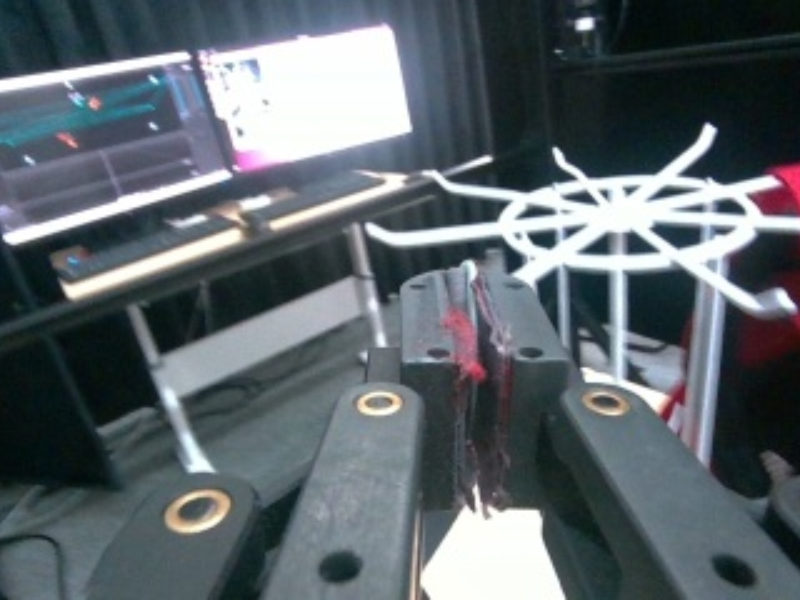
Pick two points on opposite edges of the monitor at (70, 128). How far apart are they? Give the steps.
Physical size ≈ 35.4 cm
Edges: (54, 73), (98, 219)
Size in the image = √((98 - 54)² + (219 - 73)²) = 152 px
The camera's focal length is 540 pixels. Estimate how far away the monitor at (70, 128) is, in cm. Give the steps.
Depth = focal length × physical size / size in the image = 540 × 35.4 / 152 = 125.8 cm
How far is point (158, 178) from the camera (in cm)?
147.4
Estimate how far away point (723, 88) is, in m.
1.240
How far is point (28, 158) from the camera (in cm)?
128.1
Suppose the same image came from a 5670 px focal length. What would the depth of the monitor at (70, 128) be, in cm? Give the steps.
Depth = focal length × physical size / size in the image = 5670 × 35.4 / 152 = 1320.5 cm
